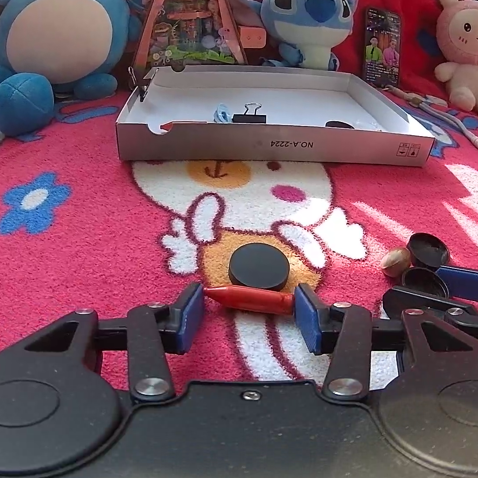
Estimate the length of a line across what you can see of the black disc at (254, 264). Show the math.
Real size ~ 3.3 cm
Edge pixels: (229, 261), (289, 270)
Apparent size = sqrt((289 - 229)**2 + (270 - 261)**2) = 61 px
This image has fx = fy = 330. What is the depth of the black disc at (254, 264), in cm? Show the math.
Depth = focal length * real size / apparent size = 330 * 3.3 / 61 = 17.9 cm
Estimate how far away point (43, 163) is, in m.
0.255
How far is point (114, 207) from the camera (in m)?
0.218
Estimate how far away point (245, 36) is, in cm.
44.6
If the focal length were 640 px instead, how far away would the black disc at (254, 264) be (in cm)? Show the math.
Depth = focal length * real size / apparent size = 640 * 3.3 / 61 = 34.6 cm
